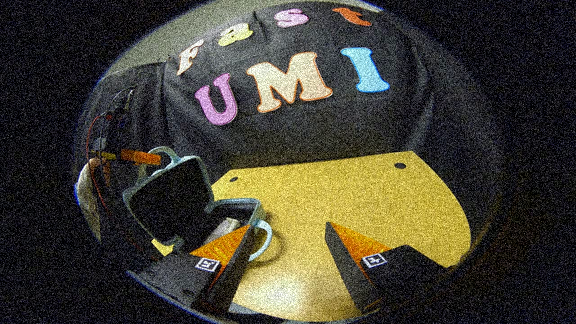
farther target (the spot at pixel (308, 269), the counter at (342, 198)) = the counter at (342, 198)
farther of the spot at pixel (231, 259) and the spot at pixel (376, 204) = the spot at pixel (376, 204)
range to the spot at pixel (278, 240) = 367 millimetres
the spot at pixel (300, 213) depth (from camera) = 458 millimetres
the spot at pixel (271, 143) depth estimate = 784 millimetres
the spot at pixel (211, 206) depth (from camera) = 457 millimetres
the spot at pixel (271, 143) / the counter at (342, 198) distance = 504 millimetres
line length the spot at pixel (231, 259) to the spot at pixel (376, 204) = 461 millimetres
